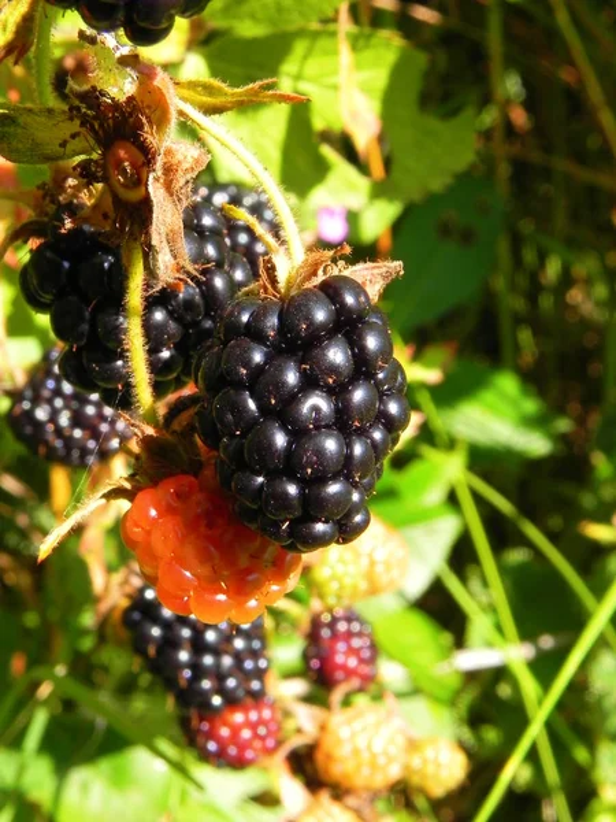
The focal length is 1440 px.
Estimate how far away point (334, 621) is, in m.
0.20
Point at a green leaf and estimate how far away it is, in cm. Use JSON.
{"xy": [303, 125], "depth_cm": 20.1}
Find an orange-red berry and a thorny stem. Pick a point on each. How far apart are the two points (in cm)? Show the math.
Orange-red berry: at (204, 552), depth ≈ 13.2 cm
Thorny stem: at (137, 329), depth ≈ 13.4 cm
Offset across the image ≈ 2.2 cm
Depth offset = 13.4 − 13.2 = 0.2 cm
Total distance = √(offset across the image² + depth offset²) = √(2.2² + 0.2²) = 2.2 cm
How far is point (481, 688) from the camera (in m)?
0.24
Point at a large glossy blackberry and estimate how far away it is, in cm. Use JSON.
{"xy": [301, 410], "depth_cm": 12.6}
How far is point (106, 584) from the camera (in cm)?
20.0
